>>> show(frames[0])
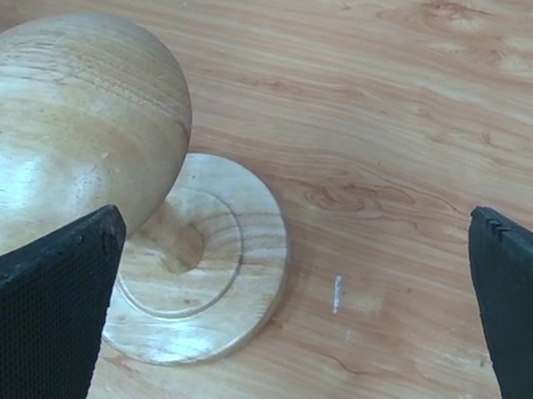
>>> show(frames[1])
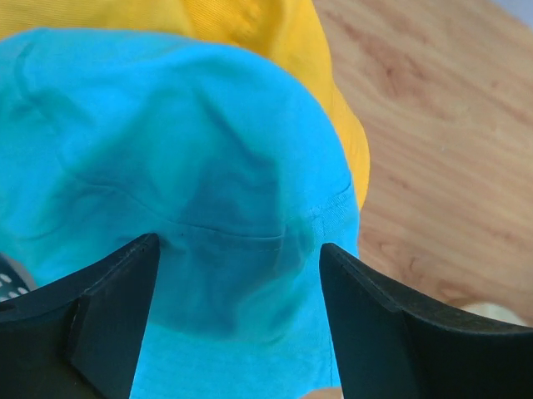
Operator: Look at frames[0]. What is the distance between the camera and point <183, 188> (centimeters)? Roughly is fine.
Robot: About 43 centimeters.
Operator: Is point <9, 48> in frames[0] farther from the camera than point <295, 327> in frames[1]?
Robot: Yes.
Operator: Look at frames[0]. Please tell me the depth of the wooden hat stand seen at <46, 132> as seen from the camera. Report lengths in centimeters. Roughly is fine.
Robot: About 22 centimeters.
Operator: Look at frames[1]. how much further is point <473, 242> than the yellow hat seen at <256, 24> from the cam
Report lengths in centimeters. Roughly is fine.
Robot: About 24 centimeters.
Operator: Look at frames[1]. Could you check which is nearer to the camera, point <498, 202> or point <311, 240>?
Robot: Point <311, 240>.
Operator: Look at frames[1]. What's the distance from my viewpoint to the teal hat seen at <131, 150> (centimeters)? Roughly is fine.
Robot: About 13 centimeters.
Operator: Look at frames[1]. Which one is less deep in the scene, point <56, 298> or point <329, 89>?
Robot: Point <56, 298>.
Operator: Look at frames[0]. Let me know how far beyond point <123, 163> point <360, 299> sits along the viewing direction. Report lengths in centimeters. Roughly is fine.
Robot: About 19 centimeters.
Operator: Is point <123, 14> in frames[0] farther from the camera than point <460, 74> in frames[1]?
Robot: Yes.
